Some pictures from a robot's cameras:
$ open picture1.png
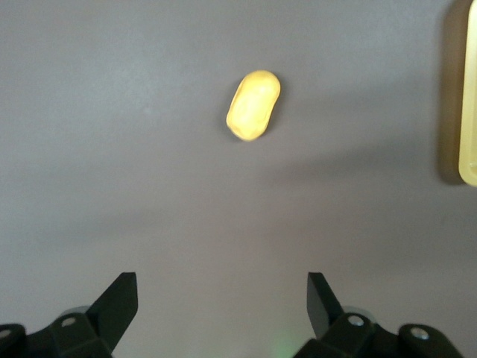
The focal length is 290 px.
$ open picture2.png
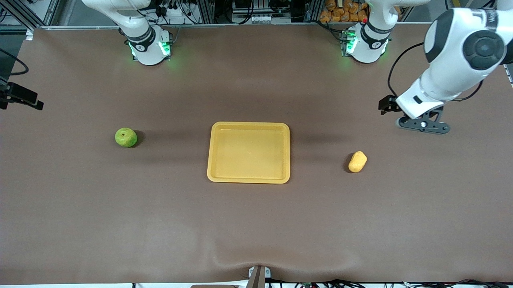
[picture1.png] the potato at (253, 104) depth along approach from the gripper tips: 228 mm
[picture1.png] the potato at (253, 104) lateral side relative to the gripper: right
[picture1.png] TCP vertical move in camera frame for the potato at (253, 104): up
